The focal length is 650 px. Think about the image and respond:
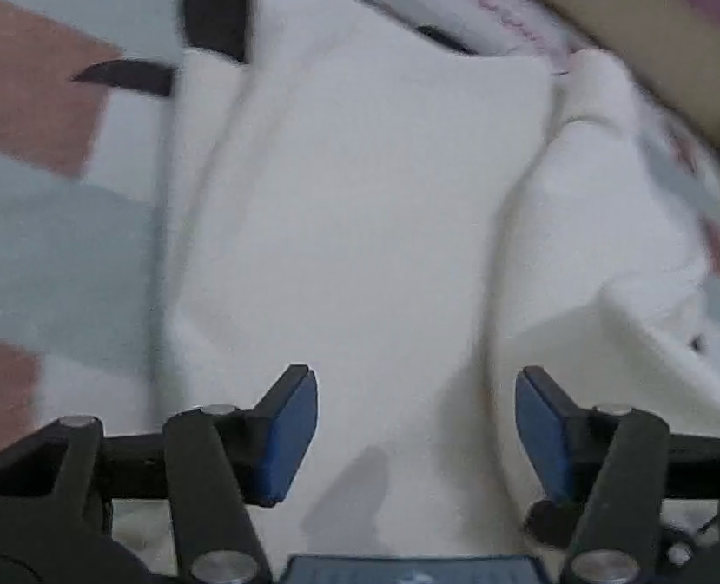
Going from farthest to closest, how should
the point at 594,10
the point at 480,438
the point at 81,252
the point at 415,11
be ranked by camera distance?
1. the point at 594,10
2. the point at 415,11
3. the point at 480,438
4. the point at 81,252

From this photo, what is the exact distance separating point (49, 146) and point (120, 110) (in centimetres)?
3.3

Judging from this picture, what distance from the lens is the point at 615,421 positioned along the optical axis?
0.323 feet

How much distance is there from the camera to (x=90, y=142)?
0.206 metres

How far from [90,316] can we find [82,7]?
129 mm

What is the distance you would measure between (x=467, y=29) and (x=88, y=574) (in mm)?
414

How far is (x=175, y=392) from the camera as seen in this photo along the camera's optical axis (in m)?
0.184

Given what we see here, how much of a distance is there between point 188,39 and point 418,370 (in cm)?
16.5

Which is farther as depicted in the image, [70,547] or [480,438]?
[480,438]

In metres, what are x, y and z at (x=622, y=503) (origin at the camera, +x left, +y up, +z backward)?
(-0.032, -0.027, -0.073)

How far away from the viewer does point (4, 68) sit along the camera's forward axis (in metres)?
0.193

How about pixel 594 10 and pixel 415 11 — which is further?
pixel 594 10

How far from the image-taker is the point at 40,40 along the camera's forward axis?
0.207m

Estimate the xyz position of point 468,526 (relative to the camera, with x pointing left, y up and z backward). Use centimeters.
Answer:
(-3.7, -8.3, -21.5)

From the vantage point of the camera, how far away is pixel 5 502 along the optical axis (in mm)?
71

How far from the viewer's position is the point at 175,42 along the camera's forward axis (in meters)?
0.247

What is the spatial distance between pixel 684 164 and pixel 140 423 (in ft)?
1.995

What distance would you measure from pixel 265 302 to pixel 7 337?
0.274ft

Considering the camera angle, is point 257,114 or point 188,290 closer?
point 188,290

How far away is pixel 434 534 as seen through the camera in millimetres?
207

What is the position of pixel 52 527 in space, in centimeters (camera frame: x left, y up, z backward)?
(3.7, -2.9, -6.9)

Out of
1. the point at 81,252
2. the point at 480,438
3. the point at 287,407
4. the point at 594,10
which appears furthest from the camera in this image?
the point at 594,10

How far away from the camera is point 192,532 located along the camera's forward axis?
72mm
